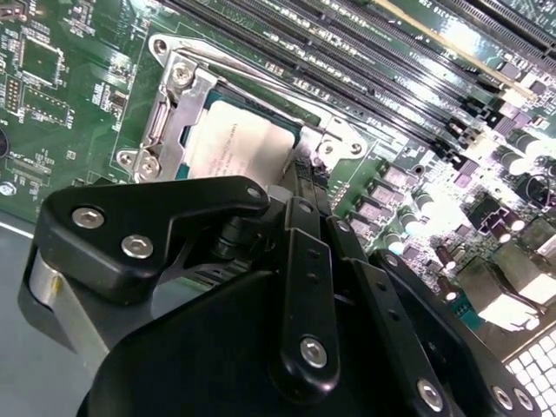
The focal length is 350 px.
Can you tell me whether the surface at (383, 216) or the surface at (178, 83) is closer to the camera? Tell me briefly. The nearer one is the surface at (178, 83).
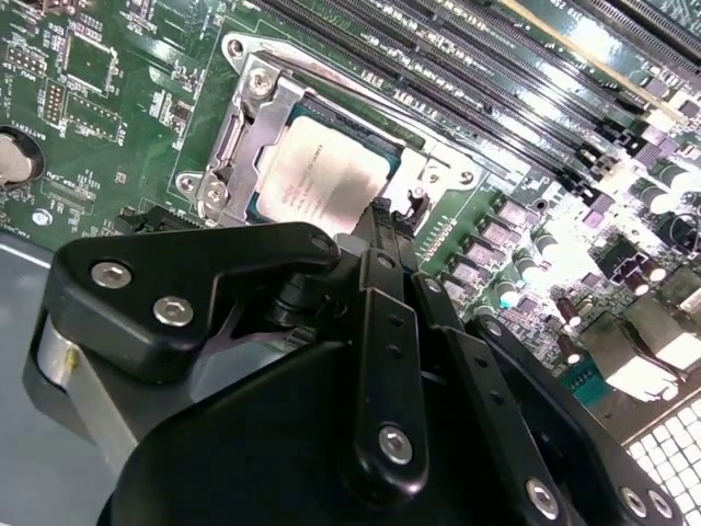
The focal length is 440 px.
Can you tell me whether the surface at (299, 450) or the surface at (285, 249) is closer to the camera? Tell me briefly. The nearer one is the surface at (299, 450).
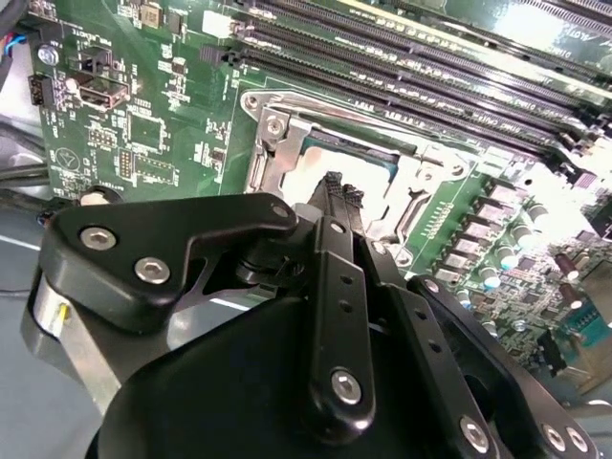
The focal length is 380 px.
Can you tell me whether the surface at (492, 203) or the surface at (490, 382) is closer to the camera? Tell me briefly. The nearer one is the surface at (490, 382).
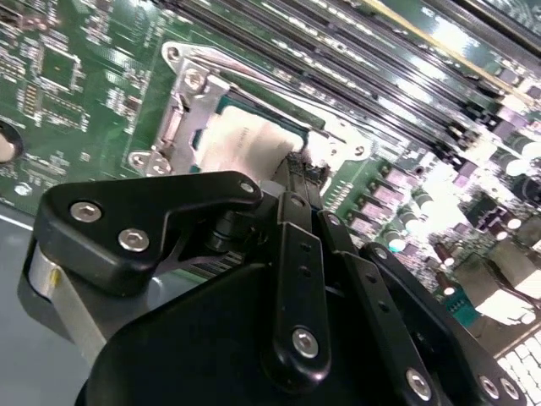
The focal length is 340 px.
Can you tell me whether the surface at (388, 353) or the surface at (423, 270) is closer to the camera? Tell me briefly. The nearer one is the surface at (388, 353).
